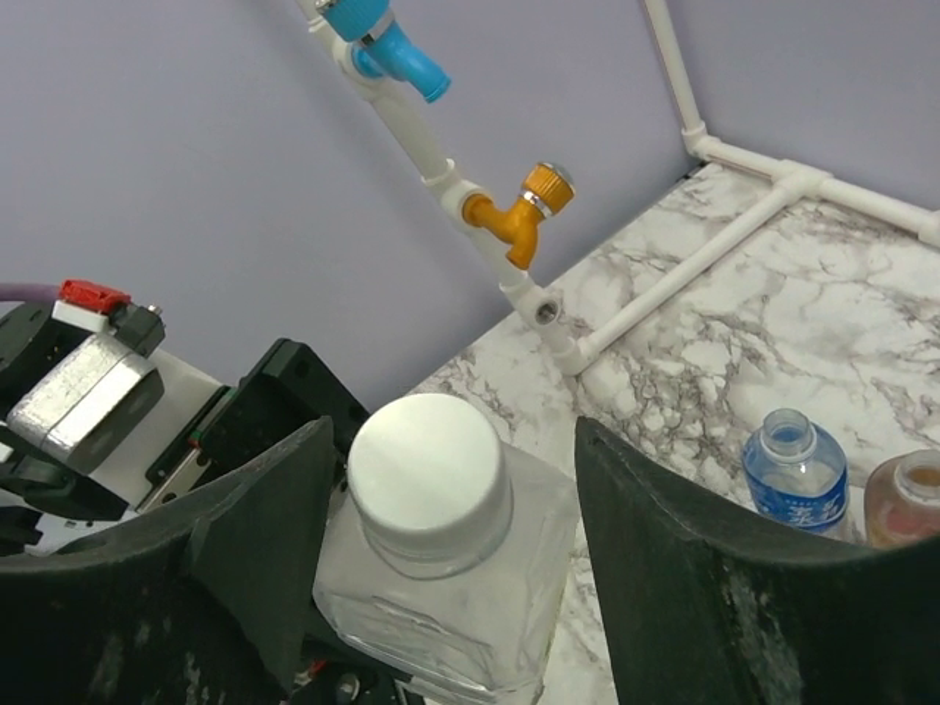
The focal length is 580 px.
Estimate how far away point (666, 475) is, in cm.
10.0
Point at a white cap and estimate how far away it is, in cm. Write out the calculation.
Location: (429, 481)
Opposite edges: (408, 396), (451, 572)
Size in pixels = sqrt((451 - 408)**2 + (572 - 396)**2) = 181 px
Actual size ~ 4.8 cm
Distance from the camera = focal length * actual size / size in pixels = 580 * 4.8 / 181 = 15.4 cm
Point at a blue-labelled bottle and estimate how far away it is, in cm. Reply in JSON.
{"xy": [795, 463], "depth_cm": 34.9}
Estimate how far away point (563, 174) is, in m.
0.443
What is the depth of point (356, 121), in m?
0.662
